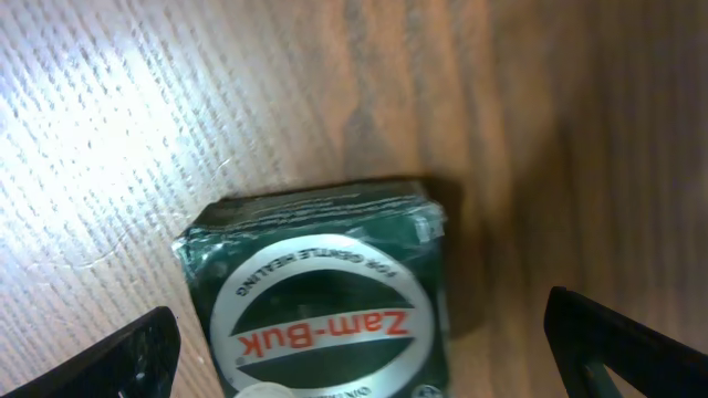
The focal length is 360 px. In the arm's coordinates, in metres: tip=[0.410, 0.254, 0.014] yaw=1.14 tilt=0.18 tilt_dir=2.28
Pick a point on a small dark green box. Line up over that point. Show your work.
Small dark green box: pixel (321, 289)
Spot straight below the gripper: (349, 329)
Offset right in the image ≈ -0.007 m
Offset up in the image ≈ 0.013 m
Image right, in the arm's axes = (cos(yaw), sin(yaw)) = (cos(1.14), sin(1.14)) = (0.418, 0.909)
Image up, in the arm's axes = (-sin(yaw), cos(yaw)) = (-0.909, 0.418)
Move = offset right · image right + offset up · image up = -0.007 · (0.418, 0.909) + 0.013 · (-0.909, 0.418) = (-0.015, -0.001) m
Target = tip + move = (0.410, 0.254) + (-0.015, -0.001) = (0.395, 0.253) m
Length of the move = √((-0.015)² + (-0.001)²) = 0.015 m
Lined up to begin with (within 0.02 m)? 0.015 < 0.02, so yes
